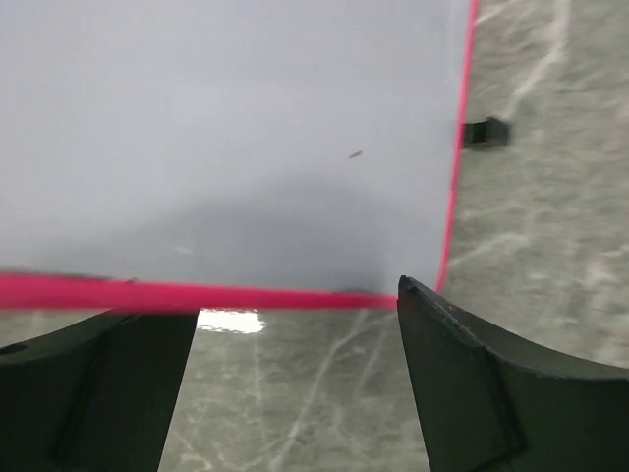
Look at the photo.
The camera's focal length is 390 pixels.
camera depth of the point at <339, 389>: 27.7 centimeters.
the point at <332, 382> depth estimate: 27.7 centimeters.
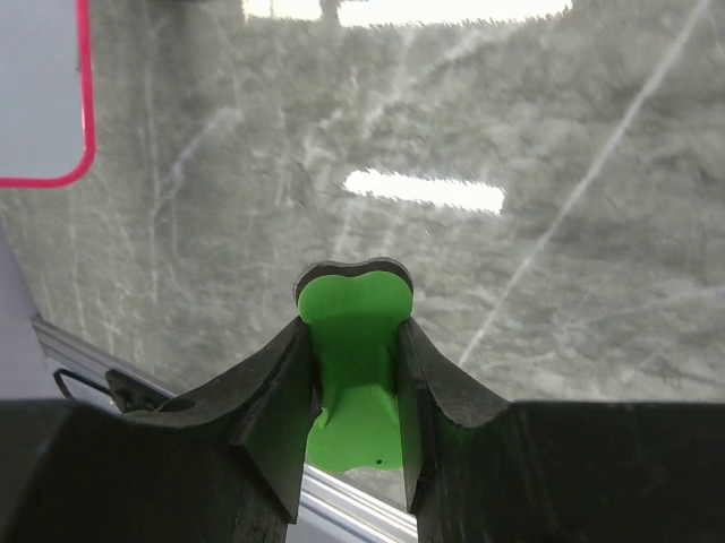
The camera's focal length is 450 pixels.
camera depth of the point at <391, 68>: 22.4 centimeters.
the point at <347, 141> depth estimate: 25.5 centimeters.
